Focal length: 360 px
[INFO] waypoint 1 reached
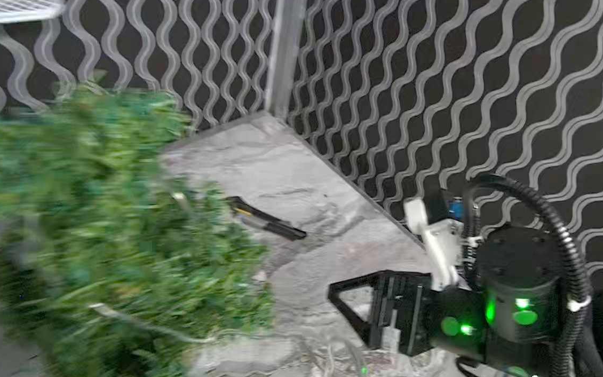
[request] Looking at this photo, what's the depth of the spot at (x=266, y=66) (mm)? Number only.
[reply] 865
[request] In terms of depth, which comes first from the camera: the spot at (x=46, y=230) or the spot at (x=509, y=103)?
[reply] spot at (x=46, y=230)
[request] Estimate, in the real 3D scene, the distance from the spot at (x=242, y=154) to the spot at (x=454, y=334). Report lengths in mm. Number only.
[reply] 590
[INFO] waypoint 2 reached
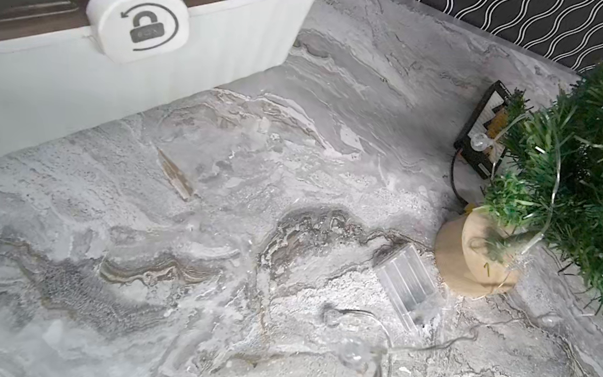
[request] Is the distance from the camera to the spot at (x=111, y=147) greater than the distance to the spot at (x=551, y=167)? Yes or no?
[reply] Yes.
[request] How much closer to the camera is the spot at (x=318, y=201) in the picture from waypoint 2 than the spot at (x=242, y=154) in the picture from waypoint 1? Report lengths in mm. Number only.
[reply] 402
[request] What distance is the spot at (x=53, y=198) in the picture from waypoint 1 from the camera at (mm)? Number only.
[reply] 228
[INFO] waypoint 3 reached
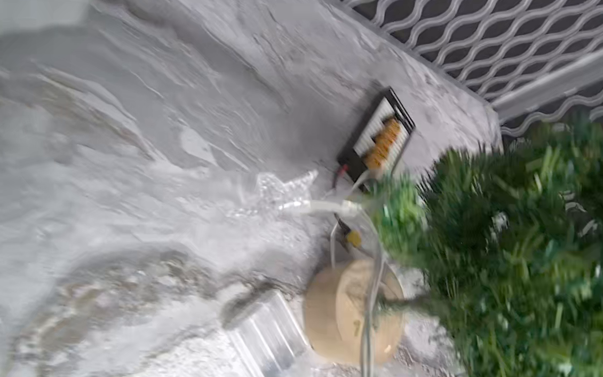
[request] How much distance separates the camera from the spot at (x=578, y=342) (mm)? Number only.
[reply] 140
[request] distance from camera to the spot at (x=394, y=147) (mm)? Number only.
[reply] 459
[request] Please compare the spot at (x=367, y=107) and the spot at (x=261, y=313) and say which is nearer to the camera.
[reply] spot at (x=261, y=313)
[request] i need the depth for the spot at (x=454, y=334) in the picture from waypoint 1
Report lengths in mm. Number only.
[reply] 278
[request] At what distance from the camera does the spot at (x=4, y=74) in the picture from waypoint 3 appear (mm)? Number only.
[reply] 270
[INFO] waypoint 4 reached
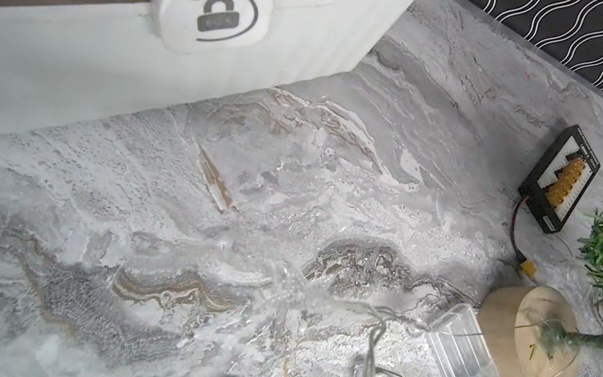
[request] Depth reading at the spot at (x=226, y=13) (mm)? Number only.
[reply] 178
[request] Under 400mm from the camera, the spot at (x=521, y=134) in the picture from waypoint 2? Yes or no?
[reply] Yes.
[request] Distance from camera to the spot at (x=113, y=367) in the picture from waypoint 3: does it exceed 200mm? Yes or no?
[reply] Yes.
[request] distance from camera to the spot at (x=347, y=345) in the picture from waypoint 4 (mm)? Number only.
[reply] 292
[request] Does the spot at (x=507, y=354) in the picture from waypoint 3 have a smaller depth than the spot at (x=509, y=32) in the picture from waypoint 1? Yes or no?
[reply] Yes.
